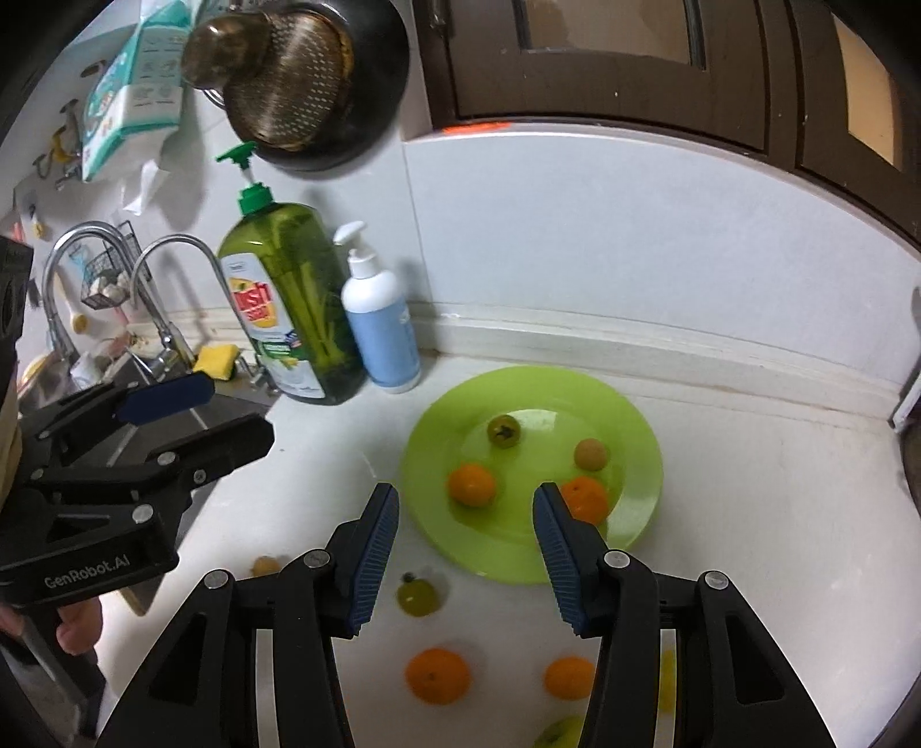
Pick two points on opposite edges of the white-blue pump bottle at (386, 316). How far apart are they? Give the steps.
True span ≈ 5.7 cm
Endpoints: (352, 329), (407, 309)
Span in the image = √((407 - 352)² + (329 - 309)²) = 59 px
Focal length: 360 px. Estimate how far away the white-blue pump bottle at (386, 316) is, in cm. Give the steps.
Depth = focal length · true span / span in the image = 360 · 5.7 / 59 = 34.8 cm
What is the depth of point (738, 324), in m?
0.290
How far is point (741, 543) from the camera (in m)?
0.214
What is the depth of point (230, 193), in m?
0.343
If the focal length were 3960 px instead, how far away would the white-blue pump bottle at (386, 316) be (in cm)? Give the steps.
Depth = focal length · true span / span in the image = 3960 · 5.7 / 59 = 382.6 cm
